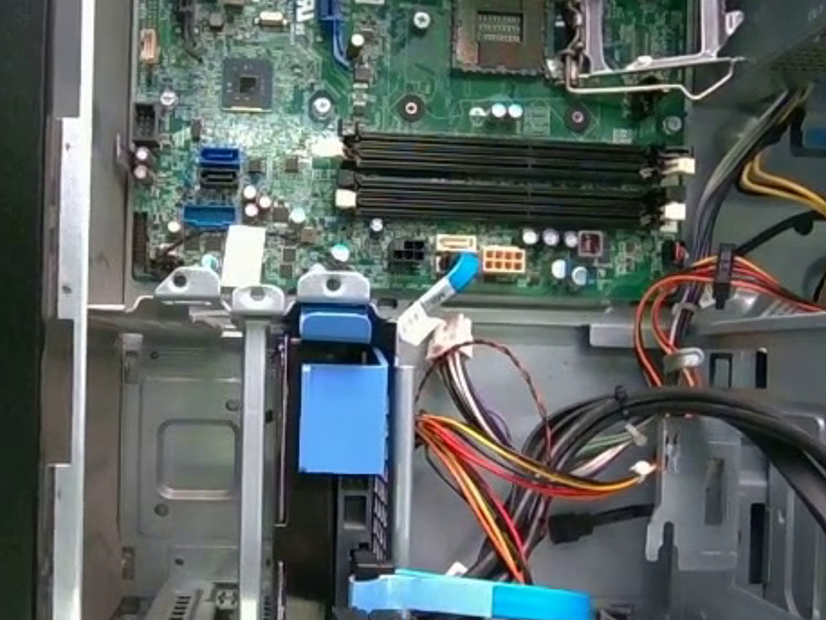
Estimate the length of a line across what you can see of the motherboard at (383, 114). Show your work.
True size ≈ 24.5 cm
Endpoints: (132, 114), (684, 114)
Size in the image = 684 − 132 = 552 px
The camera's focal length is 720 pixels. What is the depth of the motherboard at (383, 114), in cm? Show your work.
Depth = focal length × true size / size in the image = 720 × 24.5 / 552 = 32.0 cm
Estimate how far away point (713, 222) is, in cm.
31.1
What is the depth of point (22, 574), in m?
0.151
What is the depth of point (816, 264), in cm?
33.4
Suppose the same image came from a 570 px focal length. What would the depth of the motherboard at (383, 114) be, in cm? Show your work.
Depth = focal length × true size / size in the image = 570 × 24.5 / 552 = 25.3 cm
